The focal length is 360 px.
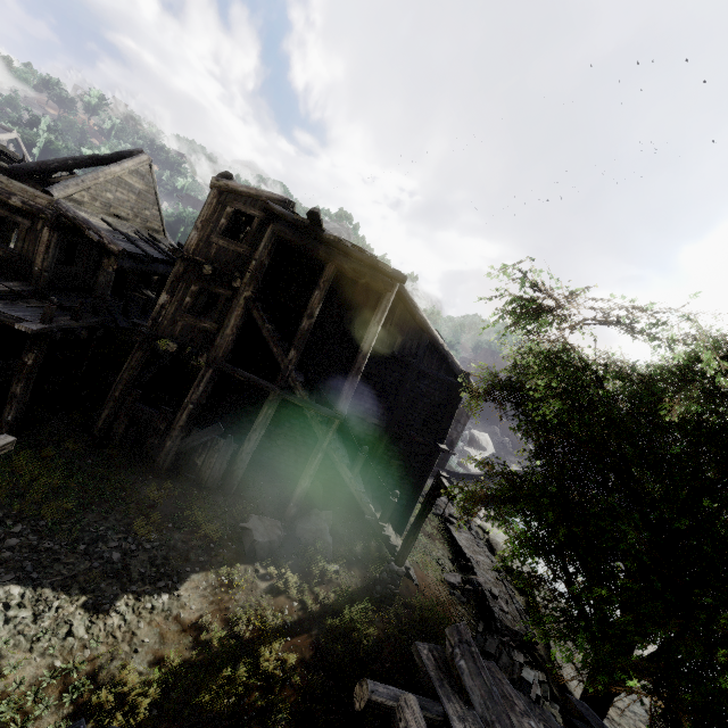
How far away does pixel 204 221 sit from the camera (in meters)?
11.9

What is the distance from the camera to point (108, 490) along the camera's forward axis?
10812 mm

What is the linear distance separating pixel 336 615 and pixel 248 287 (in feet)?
35.1

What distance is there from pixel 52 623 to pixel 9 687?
1138mm

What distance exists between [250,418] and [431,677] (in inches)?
458

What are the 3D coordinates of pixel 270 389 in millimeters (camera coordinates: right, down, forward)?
(-3265, 890, 12664)

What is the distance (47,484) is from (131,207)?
1220cm

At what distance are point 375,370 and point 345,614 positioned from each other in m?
8.64

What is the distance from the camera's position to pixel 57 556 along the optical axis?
28.6ft

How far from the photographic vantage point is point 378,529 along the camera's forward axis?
14000 millimetres

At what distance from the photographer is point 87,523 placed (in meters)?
9.73

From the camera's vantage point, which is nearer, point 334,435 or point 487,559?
point 334,435

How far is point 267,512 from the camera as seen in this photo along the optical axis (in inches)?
520

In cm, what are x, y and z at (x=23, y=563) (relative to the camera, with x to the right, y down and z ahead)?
(-774, 454, 827)

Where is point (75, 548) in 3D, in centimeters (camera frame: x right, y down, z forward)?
(-714, 458, 902)

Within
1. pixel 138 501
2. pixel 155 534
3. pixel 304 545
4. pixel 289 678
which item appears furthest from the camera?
pixel 304 545

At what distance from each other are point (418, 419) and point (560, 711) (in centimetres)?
1117

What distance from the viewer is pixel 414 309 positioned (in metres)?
15.2

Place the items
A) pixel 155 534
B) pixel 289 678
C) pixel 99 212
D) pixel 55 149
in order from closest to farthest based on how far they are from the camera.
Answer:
pixel 289 678 → pixel 155 534 → pixel 99 212 → pixel 55 149

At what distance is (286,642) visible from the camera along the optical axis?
9.59 metres

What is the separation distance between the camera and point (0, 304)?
10695 mm

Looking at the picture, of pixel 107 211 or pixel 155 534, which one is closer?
pixel 155 534
